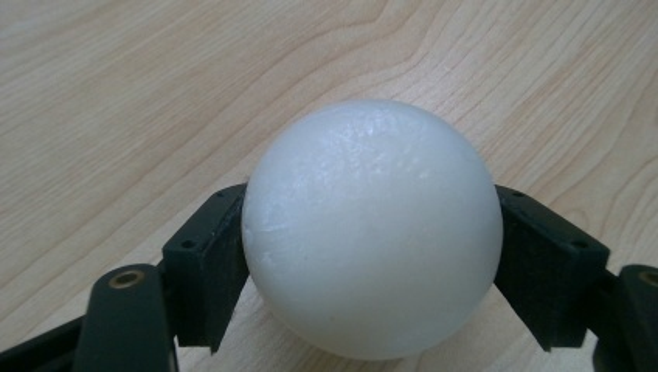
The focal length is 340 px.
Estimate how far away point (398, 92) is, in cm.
14.4
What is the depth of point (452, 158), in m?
0.076
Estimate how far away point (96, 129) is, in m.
0.143
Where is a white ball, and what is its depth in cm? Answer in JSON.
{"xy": [373, 220], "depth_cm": 7.0}
